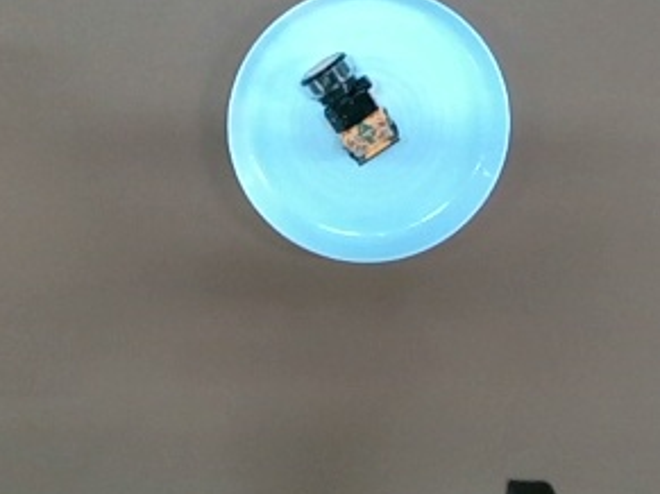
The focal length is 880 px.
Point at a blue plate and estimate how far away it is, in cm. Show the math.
Pixel: (382, 211)
Opposite edges: (270, 222), (467, 25)
Apparent size = √((467 - 270)² + (222 - 25)²) = 279 px
Actual size ≈ 18.5 cm
Depth = focal length × actual size / apparent size = 880 × 18.5 / 279 = 58.4 cm
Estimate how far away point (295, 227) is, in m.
0.601
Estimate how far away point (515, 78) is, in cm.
58.7
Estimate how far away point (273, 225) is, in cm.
59.3
